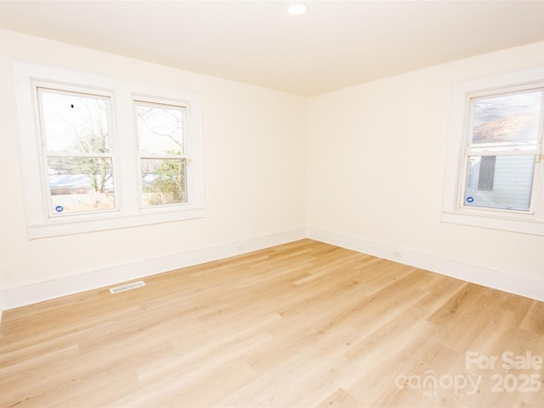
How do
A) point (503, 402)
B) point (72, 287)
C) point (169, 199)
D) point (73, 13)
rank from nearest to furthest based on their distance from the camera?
point (503, 402), point (73, 13), point (72, 287), point (169, 199)

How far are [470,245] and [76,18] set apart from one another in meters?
4.42

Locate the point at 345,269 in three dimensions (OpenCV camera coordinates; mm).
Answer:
(918, 829, 3652)

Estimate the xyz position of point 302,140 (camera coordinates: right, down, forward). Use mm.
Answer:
(516, -1086, 4958)

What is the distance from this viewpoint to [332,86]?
4233 mm

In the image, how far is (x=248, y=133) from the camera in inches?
165

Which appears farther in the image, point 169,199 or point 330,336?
point 169,199

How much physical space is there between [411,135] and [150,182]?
3320 mm

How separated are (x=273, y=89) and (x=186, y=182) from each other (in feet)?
6.46

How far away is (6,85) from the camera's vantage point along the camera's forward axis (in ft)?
7.85

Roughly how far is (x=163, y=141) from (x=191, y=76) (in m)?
0.88

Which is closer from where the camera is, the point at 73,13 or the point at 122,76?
the point at 73,13

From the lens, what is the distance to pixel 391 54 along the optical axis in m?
3.07

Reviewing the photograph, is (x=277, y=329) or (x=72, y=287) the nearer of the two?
(x=277, y=329)

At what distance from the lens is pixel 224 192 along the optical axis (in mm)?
4018

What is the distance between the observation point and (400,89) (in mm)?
3765

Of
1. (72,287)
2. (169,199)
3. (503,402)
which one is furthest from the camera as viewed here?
(169,199)

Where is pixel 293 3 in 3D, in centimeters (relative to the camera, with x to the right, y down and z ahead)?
(15, -145, 208)

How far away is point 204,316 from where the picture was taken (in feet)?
8.16

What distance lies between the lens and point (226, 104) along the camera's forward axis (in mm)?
3893

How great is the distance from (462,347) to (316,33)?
109 inches

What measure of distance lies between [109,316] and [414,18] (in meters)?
3.56

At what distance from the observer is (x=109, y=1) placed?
1987mm
